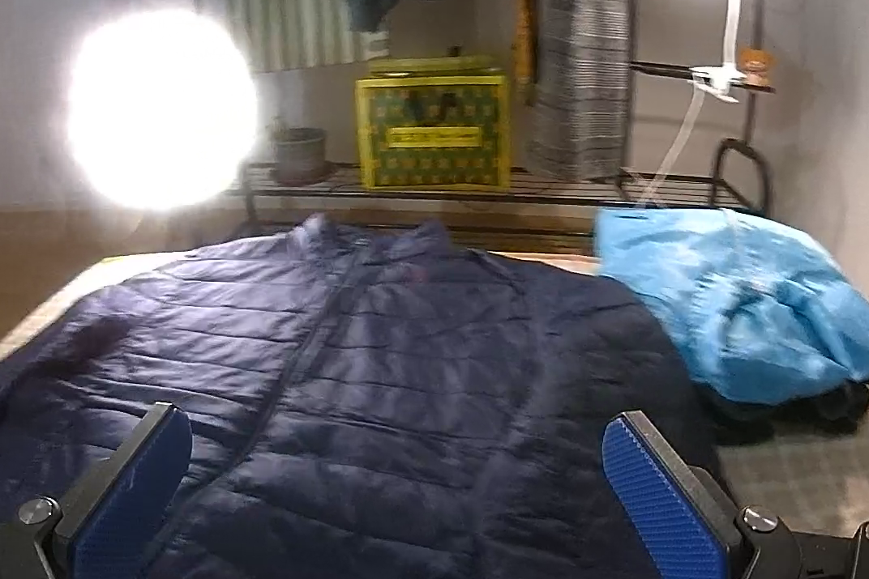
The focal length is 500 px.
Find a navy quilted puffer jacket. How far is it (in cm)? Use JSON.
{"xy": [395, 552], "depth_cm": 28.7}
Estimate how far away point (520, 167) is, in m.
1.129
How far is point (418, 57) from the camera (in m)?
1.193
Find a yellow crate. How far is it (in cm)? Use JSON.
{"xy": [427, 132], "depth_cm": 110.3}
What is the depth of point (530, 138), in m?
0.990
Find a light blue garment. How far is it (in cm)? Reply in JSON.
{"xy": [760, 312], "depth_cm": 37.9}
